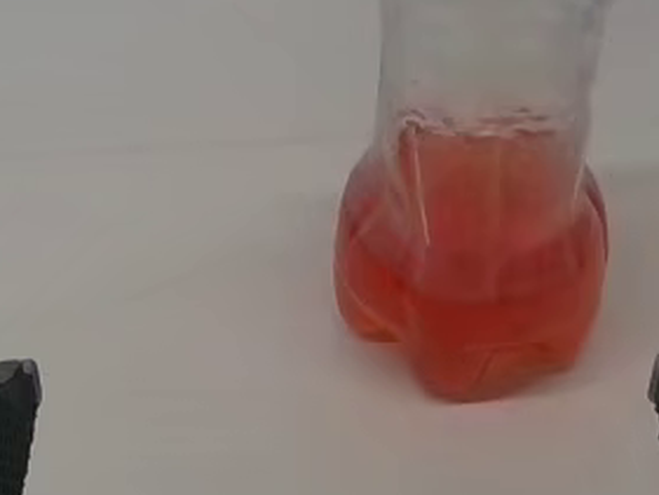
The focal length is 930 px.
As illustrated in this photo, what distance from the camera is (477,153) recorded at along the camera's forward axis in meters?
0.187

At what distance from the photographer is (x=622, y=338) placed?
21.2 cm

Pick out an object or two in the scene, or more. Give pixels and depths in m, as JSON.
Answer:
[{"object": "drink", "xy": [474, 266], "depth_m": 0.195}]

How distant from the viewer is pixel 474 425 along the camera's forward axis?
192 millimetres

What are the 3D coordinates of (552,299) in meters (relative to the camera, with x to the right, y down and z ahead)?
(0.047, 0.011, 0.198)

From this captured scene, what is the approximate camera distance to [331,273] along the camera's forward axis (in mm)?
235

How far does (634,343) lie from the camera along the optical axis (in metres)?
0.210

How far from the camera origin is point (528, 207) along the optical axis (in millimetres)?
192

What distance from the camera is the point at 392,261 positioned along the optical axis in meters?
0.204

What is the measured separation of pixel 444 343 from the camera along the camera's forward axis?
199 mm
